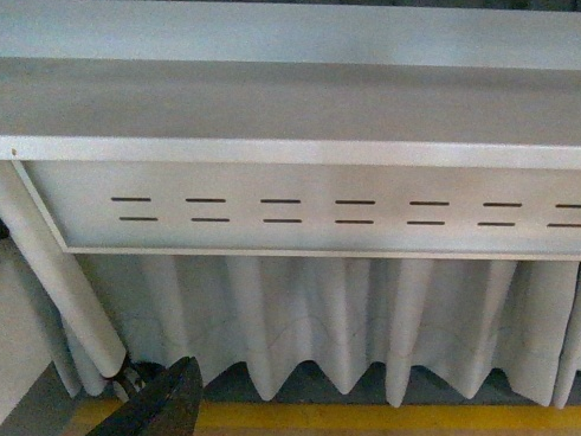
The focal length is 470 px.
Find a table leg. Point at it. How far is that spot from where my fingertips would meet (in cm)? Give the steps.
Where the fingertips would meet: pixel (381, 361), depth ≈ 10.2 cm
Table leg: pixel (56, 279), depth ≈ 56.9 cm
Forward = object depth - fingertip depth = 56.9 - 10.2 = 46.7 cm
Right of the fingertips ≈ -35.4 cm
Down from the fingertips ≈ 0.0 cm
Distance = sqrt(forward^2 + right^2 + down^2) = sqrt(46.7^2 + (-35.4)^2 + 0.0^2) = 58.6 cm
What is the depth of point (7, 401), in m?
0.591
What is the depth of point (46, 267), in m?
0.551
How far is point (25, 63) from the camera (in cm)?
52.6
